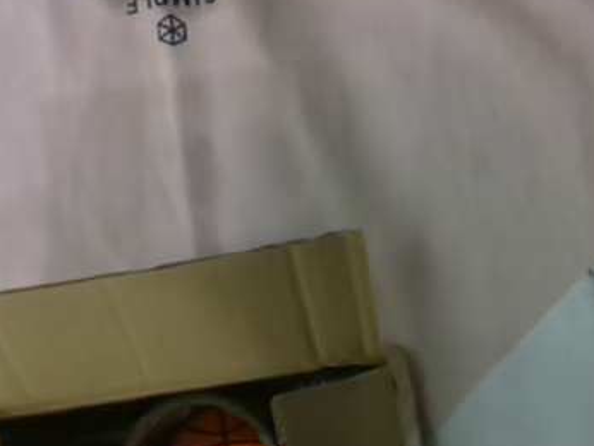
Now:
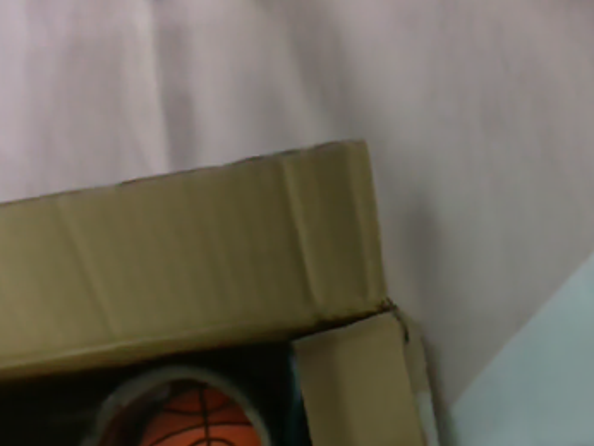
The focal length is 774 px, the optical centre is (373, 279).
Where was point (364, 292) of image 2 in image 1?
[361, 349]
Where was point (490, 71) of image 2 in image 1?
[479, 123]
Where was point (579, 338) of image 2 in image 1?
[555, 366]
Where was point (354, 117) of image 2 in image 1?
[356, 163]
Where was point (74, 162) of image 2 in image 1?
[101, 200]
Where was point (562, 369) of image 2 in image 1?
[539, 394]
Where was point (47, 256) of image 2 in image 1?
[101, 320]
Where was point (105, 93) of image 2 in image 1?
[130, 137]
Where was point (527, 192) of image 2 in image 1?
[511, 235]
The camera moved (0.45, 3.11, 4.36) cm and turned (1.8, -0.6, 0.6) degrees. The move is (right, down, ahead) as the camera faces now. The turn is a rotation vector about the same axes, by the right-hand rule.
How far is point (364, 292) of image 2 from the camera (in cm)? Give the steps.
Same point in image 1: (361, 349)
Lens distortion: small
Without the rotation = (361, 349) rotated by (-1.8, 0.6, -0.6) degrees = (370, 374)
Parallax in y = 374 − 292 = 82 px
Pixels from centre = 374 − 279 = 95 px
Depth = (focal length × move down − pixels from centre × move ahead) ÷ parallax = (774 × 3.11 − 95 × 4.36) ÷ 82 = (2407.14 − 414.2) ÷ 82 = 1992.94 ÷ 82 = 24.3 cm
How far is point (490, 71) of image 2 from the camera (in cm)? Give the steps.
Same point in image 1: (479, 123)
Lens distortion: small
Without the rotation = (479, 123) rotated by (-1.8, 0.6, -0.6) degrees = (485, 147)
Parallax in y = 147 − 71 = 76 px
Pixels from centre = 147 − 279 = -132 px
Depth = (focal length × move down − pixels from centre × move ahead) ÷ parallax = (774 × 3.11 − (-132) × 4.36) ÷ 76 = (2407.14 − (-575.52)) ÷ 76 = 2982.66 ÷ 76 = 39.2 cm
